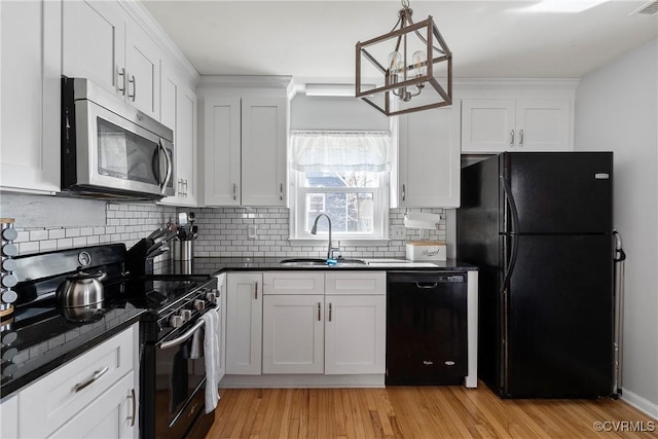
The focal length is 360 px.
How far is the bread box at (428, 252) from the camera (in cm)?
308.5
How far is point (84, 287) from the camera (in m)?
1.555
